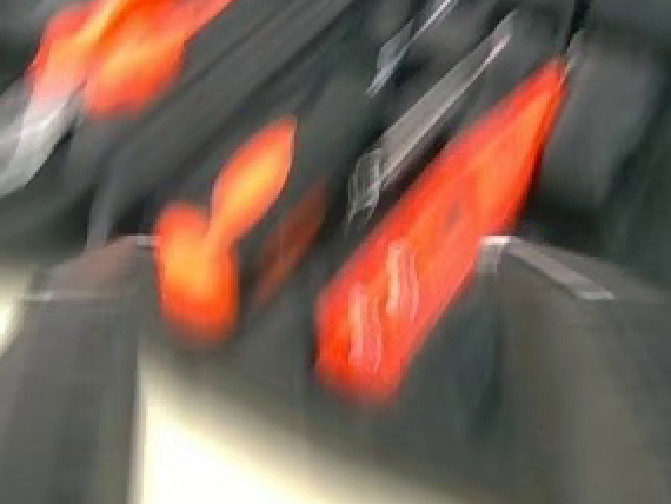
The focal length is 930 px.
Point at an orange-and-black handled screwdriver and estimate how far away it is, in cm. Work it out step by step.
Position in the image: (241, 229)
Edge pixels: (225, 159), (312, 242)
Apparent size = √((312 - 225)² + (242 - 159)²) = 120 px
Physical size ≈ 2.7 cm
Distance = focal length × physical size / apparent size = 930 × 2.7 / 120 = 20.9 cm
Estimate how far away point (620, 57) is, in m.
0.223
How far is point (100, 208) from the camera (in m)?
0.202
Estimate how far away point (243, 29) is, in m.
0.244
